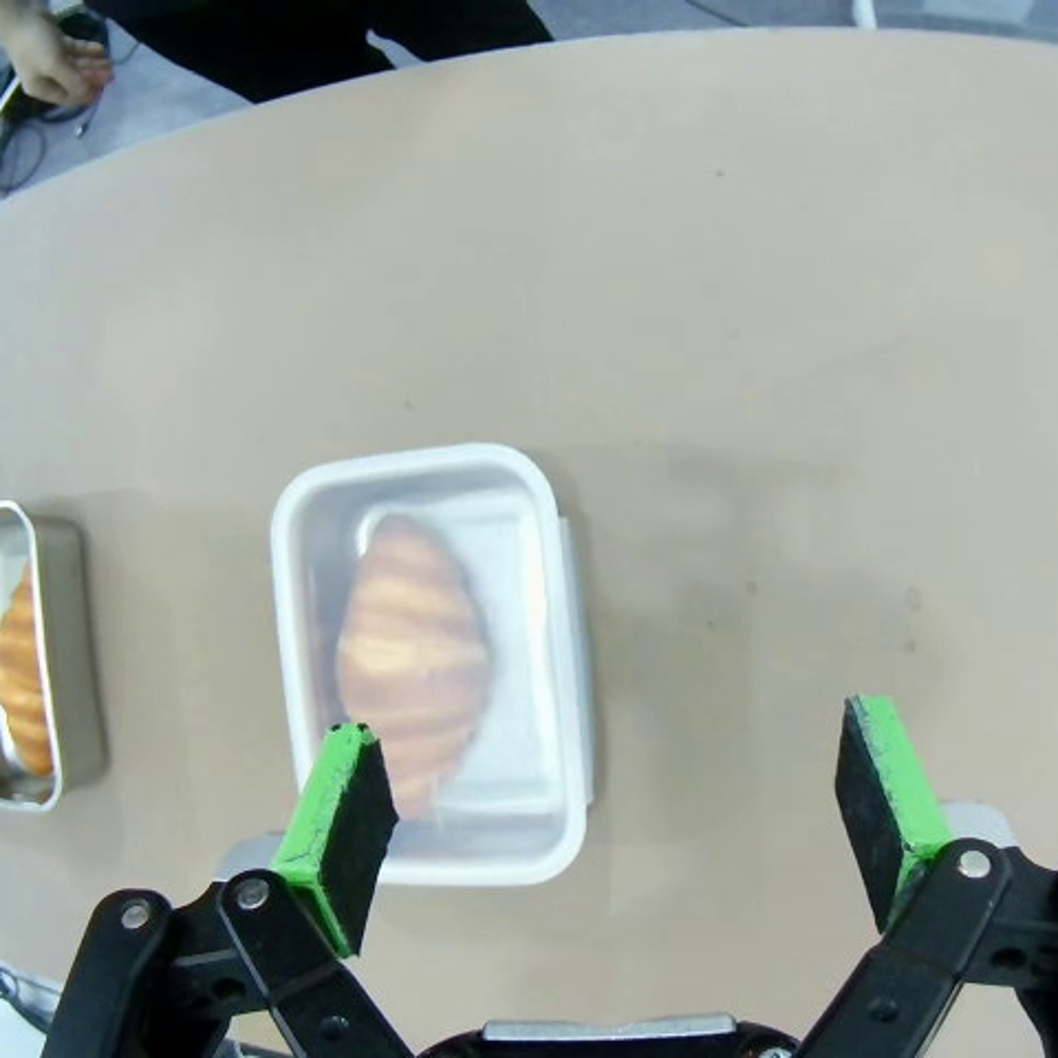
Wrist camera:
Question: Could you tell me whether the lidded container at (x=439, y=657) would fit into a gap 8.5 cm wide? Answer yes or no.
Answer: no

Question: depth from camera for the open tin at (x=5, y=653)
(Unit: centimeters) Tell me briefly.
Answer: From the lens, the open tin at (x=5, y=653) is about 38.8 cm away.

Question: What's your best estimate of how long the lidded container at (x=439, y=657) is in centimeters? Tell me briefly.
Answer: In real life, the lidded container at (x=439, y=657) is about 20.5 cm long.

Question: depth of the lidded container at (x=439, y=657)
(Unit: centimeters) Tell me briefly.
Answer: The range from the camera to the lidded container at (x=439, y=657) is 36.3 cm.

